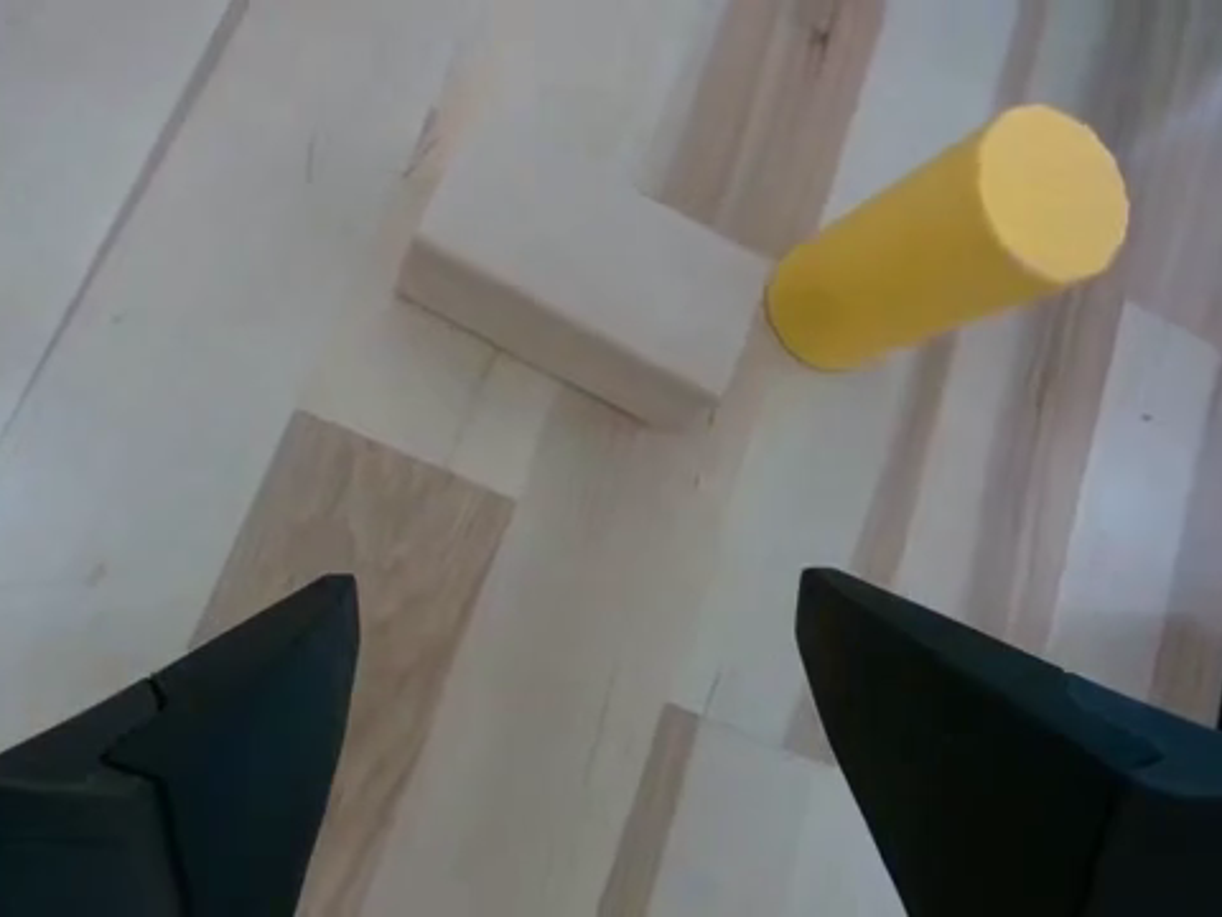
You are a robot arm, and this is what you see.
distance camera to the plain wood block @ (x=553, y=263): 14cm
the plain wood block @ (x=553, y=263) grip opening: 4cm
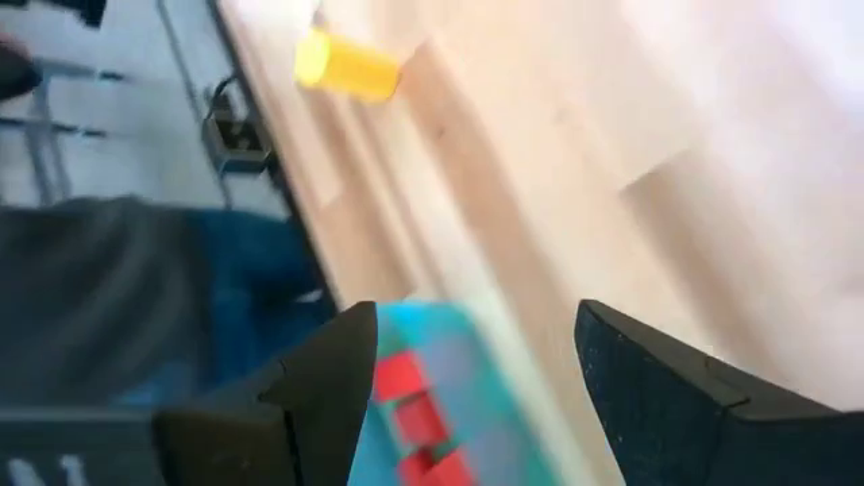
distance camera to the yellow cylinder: 26cm
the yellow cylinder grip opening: 3cm
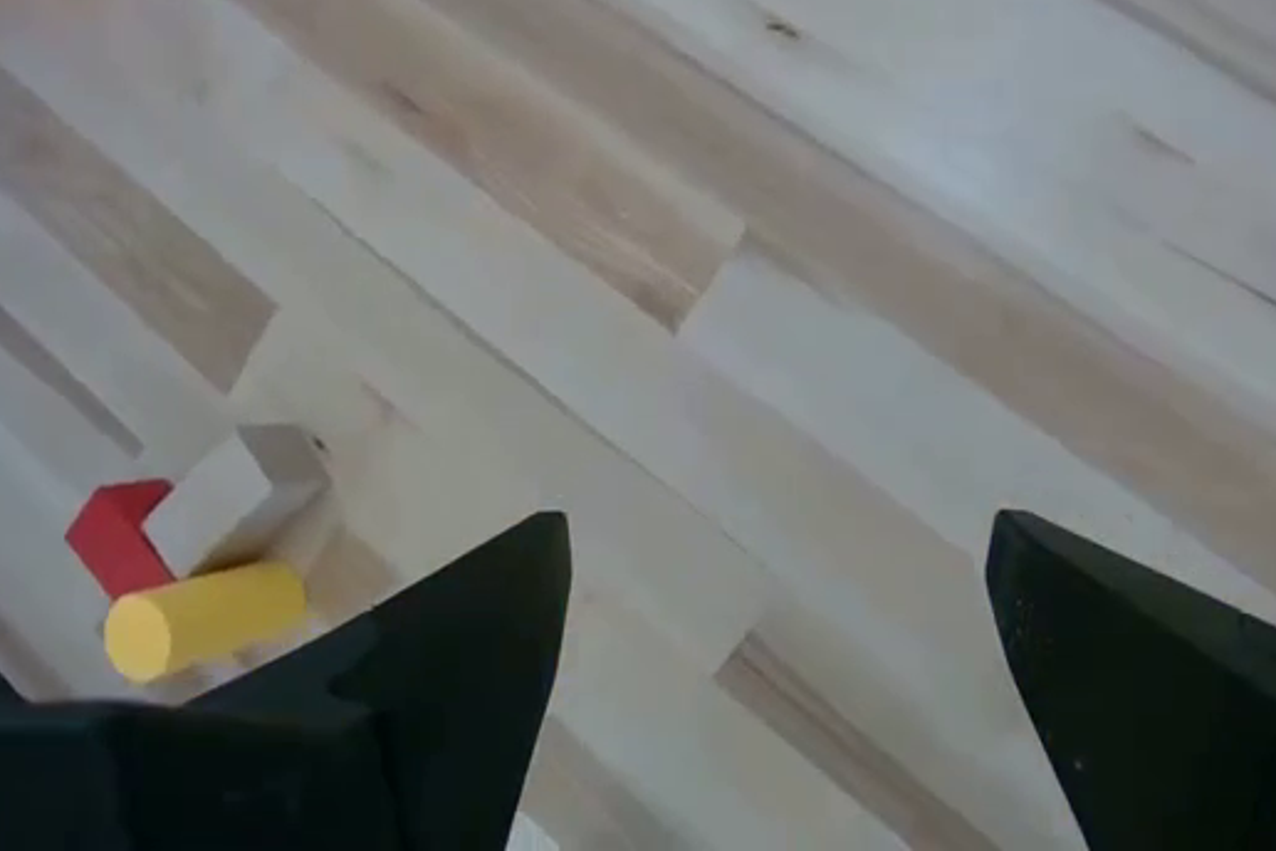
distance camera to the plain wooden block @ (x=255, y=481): 29cm
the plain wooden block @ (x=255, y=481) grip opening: 4cm
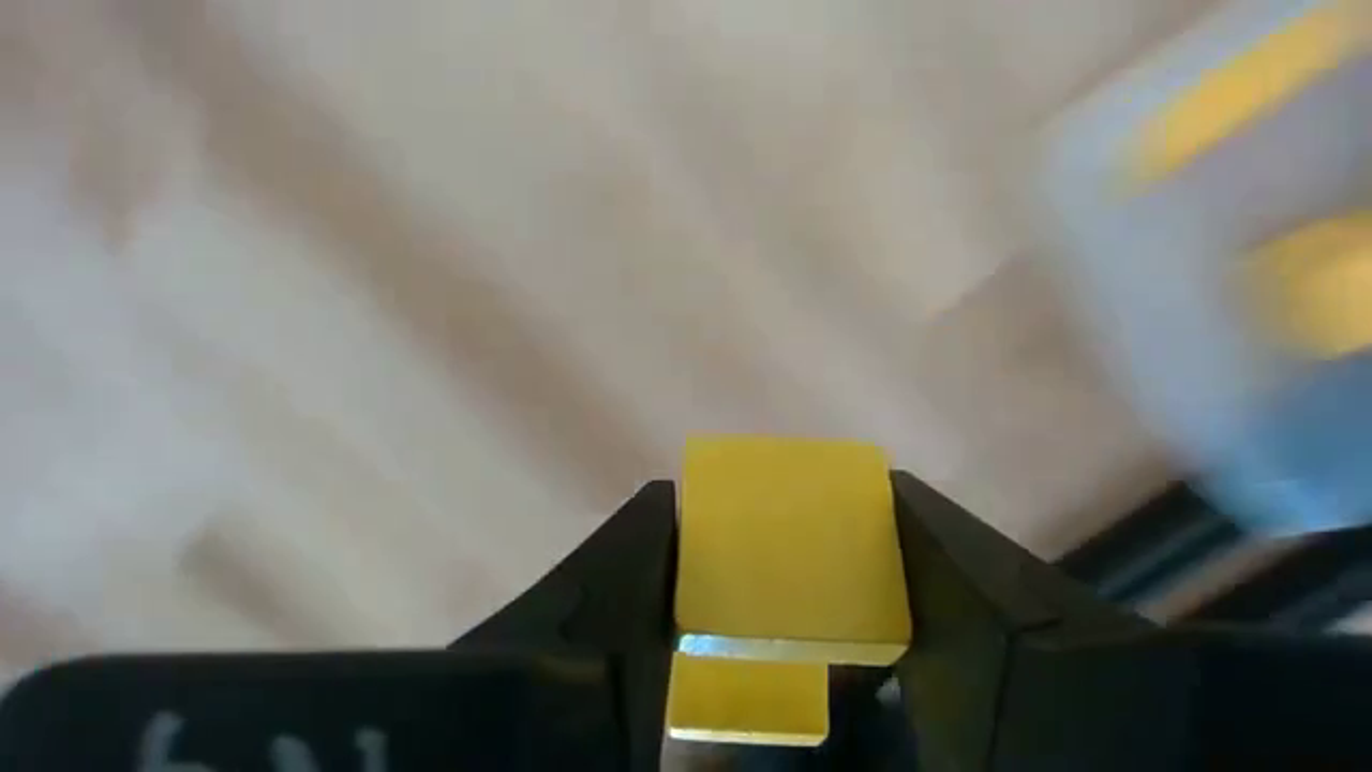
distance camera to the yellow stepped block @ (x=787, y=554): 9cm
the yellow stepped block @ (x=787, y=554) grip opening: 3cm
